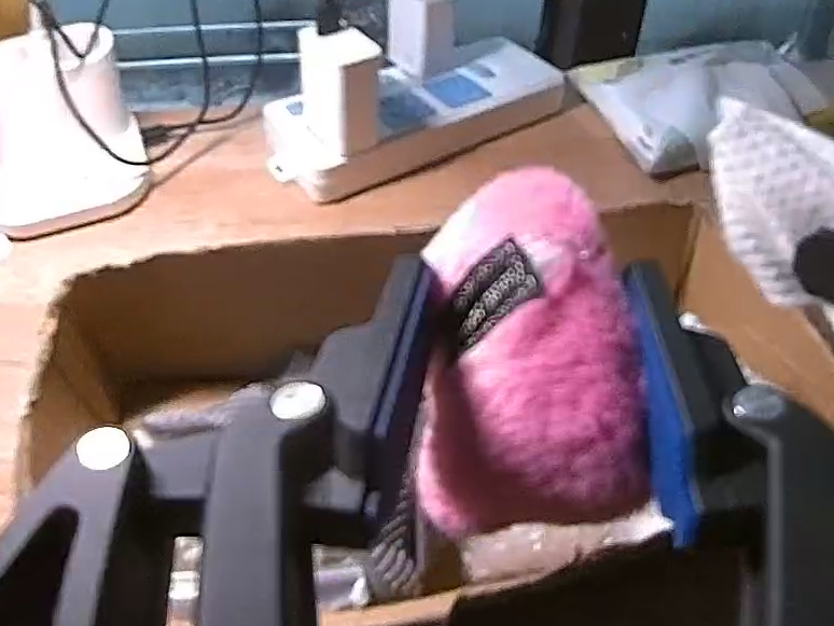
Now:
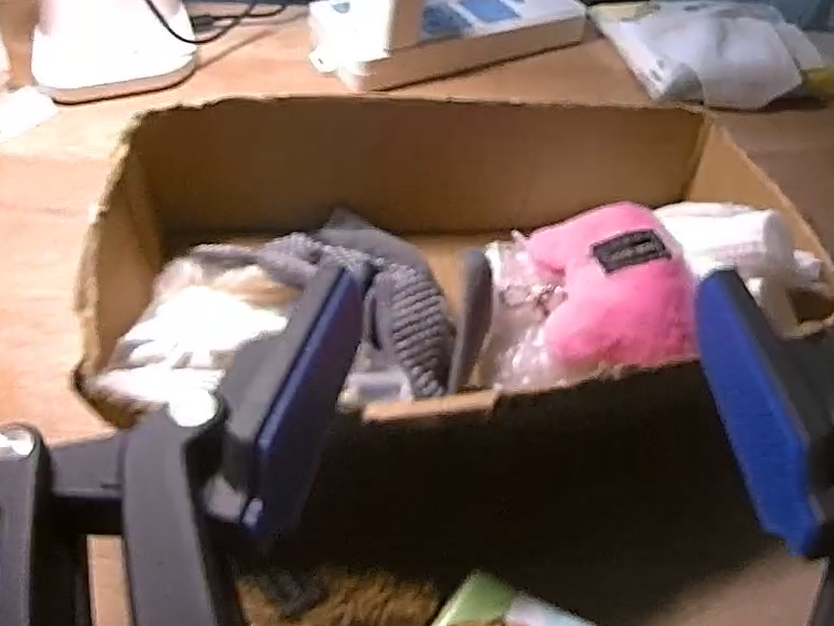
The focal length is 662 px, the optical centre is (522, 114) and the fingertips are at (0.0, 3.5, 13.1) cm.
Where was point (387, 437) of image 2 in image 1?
out of view
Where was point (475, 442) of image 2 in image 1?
out of view
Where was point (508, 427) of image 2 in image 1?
[470, 622]
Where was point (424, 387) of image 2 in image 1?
[386, 570]
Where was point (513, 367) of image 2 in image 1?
[471, 560]
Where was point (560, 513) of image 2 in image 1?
out of view
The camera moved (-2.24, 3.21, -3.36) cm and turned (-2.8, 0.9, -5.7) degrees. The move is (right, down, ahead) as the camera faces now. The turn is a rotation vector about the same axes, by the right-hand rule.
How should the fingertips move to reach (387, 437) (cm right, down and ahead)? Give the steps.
Same point in image 1: out of view, so can't triangulate
Depth ≈ 16.9 cm
Right of the camera ≈ -3.8 cm
Down from the camera ≈ 9.2 cm
Offset = (right, down, depth) - fingertips = (-3.8, 9.2, 16.9) - (0.0, 3.5, 13.1) = (-3.8, 5.7, 3.8) cm
Is that point where the fingertips would close? no
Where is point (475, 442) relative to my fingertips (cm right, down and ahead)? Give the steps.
Same point in image 1: out of view, so can't triangulate
Depth ≈ 18.9 cm
Right of the camera ≈ -1.5 cm
Down from the camera ≈ 10.3 cm
Offset = (right, down, depth) - fingertips = (-1.5, 10.3, 18.9) - (0.0, 3.5, 13.1) = (-1.5, 6.8, 5.8) cm
Is that point where the fingertips would close? no
